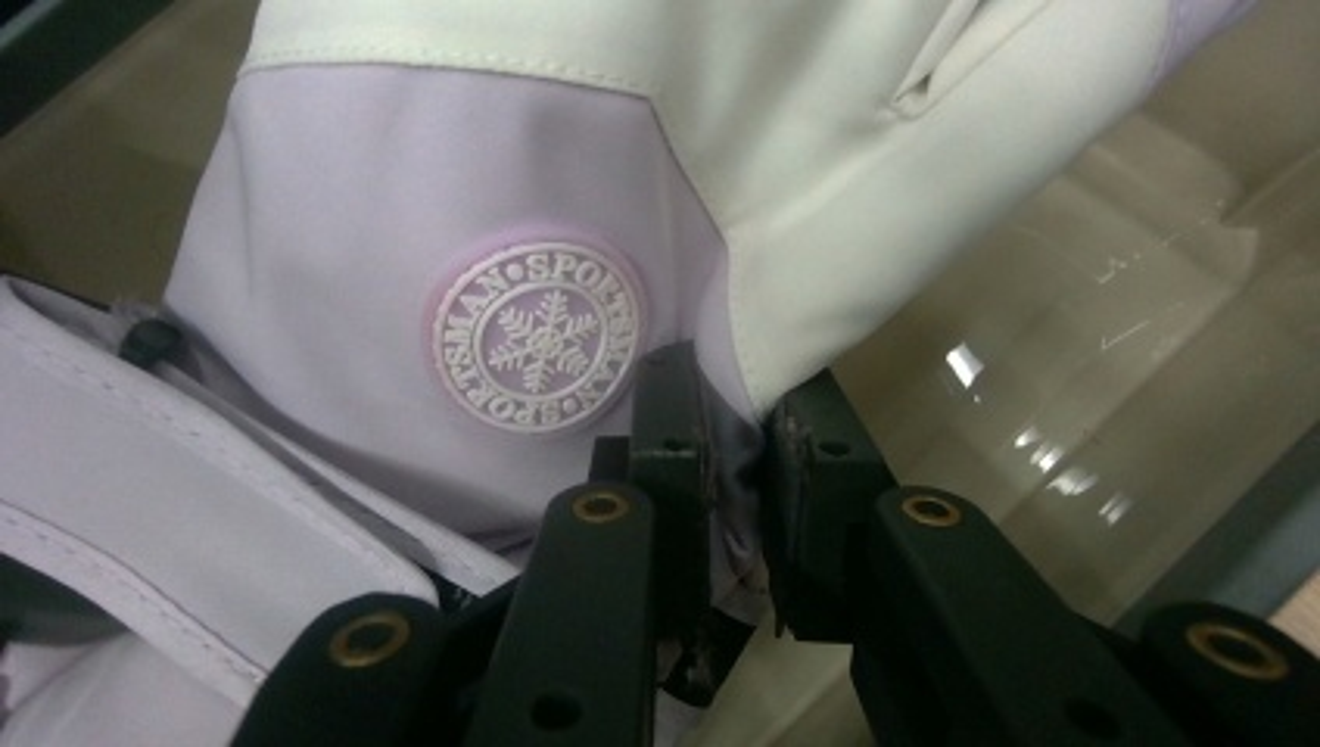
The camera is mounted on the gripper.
Hey, how wide's the snowflake badge near (537,319)? Answer in a sentence.
Side to side, the width of the snowflake badge near (537,319) is about 1.0 inches.
If I'm looking through this camera, how far away is the snowflake badge near (537,319)? Answer in a sentence.
The distance from the camera to the snowflake badge near (537,319) is 3.2 inches.
